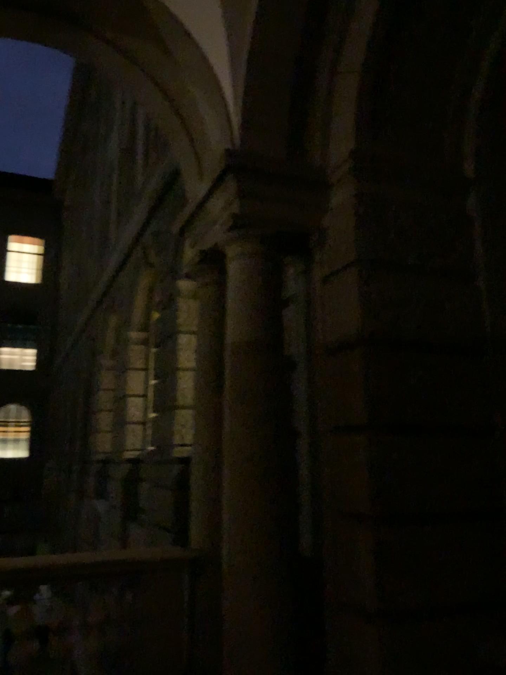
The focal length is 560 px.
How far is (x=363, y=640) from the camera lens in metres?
3.08

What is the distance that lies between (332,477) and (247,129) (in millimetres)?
2340

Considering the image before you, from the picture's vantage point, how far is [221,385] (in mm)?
4027

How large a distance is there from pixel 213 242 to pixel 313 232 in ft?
2.50

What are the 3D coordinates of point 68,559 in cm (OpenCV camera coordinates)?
(-113, 141, 347)

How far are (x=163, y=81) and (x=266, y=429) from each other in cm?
284

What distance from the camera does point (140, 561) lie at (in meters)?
3.63

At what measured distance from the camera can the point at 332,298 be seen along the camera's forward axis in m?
3.69

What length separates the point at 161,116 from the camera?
4695mm

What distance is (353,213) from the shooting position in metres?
3.61

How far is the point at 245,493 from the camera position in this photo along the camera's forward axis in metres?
3.31

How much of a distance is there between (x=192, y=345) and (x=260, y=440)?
1.20 meters

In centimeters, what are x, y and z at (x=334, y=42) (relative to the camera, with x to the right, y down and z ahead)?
(58, -200, 392)

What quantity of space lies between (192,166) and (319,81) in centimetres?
116

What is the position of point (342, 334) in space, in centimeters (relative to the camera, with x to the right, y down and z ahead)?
(57, 3, 357)

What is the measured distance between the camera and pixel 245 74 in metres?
3.74

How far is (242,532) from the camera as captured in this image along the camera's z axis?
129 inches
